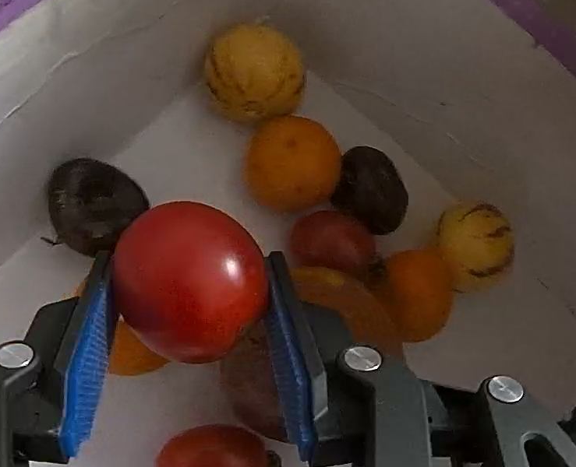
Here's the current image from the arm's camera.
please estimate depth for the point at (x=114, y=86)
I need it in cm.
Answer: 16.4 centimeters
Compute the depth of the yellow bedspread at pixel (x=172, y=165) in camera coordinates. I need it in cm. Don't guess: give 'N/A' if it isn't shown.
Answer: N/A
Find the white box and give the pixel. Don't guess: give 'N/A' if it isn't shown.
Answer: (x=439, y=5)
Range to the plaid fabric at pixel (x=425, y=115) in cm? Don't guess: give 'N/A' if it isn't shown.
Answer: N/A
Depth estimate for the point at (x=440, y=103), please. I need it in cm.
Answer: 21.7 centimeters
